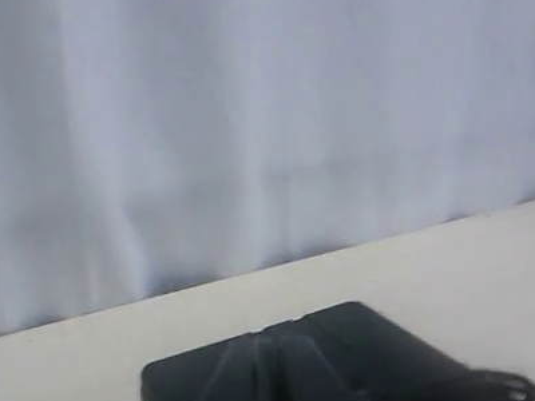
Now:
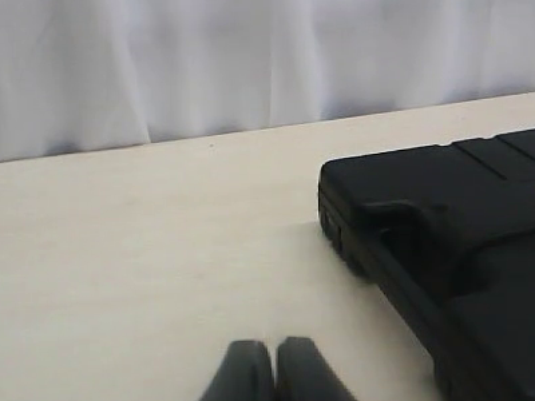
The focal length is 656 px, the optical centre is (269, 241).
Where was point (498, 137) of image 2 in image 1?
[306, 317]
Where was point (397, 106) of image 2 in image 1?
[218, 274]
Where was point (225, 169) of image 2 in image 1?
[43, 370]
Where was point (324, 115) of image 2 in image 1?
[148, 291]
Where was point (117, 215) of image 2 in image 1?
out of view
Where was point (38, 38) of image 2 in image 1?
out of view
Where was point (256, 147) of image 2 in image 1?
[76, 338]
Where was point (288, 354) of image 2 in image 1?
on the gripper
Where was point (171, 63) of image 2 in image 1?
out of view
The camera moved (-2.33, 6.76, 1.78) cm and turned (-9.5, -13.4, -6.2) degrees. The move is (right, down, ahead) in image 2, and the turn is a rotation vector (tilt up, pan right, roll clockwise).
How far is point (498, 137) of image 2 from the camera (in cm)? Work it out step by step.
Match in image 1: (306, 317)
Lens distortion: small
With the camera's turn undone = (306, 317) rotated by (9.5, 13.4, 6.2) degrees = (461, 221)
Parallax in y = 221 - 137 = 84 px
Pixels from centre = 221 - 241 = -20 px
Depth = (focal length × move down - pixels from centre × move ahead) / parallax = (656 × 6.76 - (-20) × 1.78) / 84 = (4434.56 - (-35.6)) / 84 = 4470.16 / 84 = 53.2 cm
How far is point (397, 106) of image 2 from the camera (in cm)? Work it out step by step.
Match in image 1: (218, 274)
Lens distortion: small
With the camera's turn undone = (218, 274) rotated by (9.5, 13.4, 6.2) degrees = (375, 167)
Parallax in y = 167 - 106 = 61 px
Pixels from centre = 167 - 241 = -74 px
Depth = (focal length × move down - pixels from centre × move ahead) / parallax = (656 × 6.76 - (-74) × 1.78) / 61 = (4434.56 - (-131.72)) / 61 = 4566.28 / 61 = 74.9 cm
